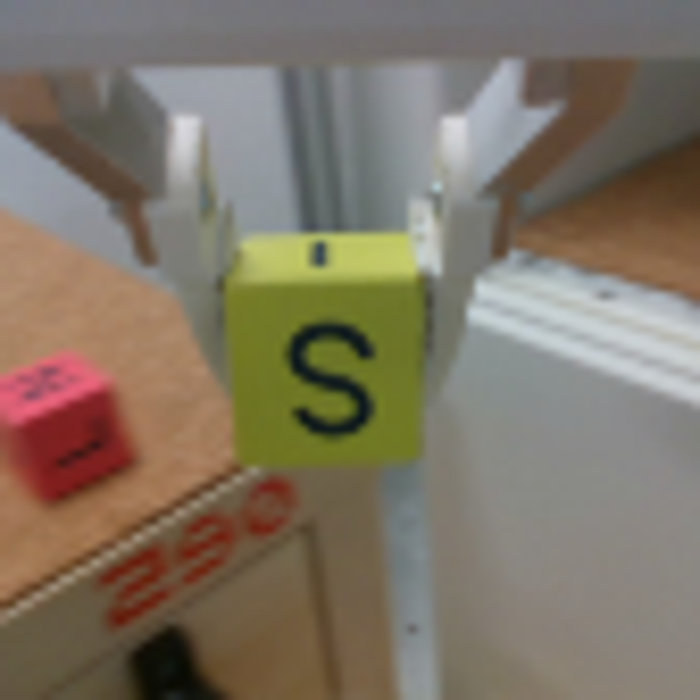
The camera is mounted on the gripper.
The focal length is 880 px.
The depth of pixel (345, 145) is 0.79 m.
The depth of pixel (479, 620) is 0.44 m.
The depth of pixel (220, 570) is 0.31 m.
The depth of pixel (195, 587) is 0.31 m.
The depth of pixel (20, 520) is 0.29 m.
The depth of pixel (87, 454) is 0.30 m.
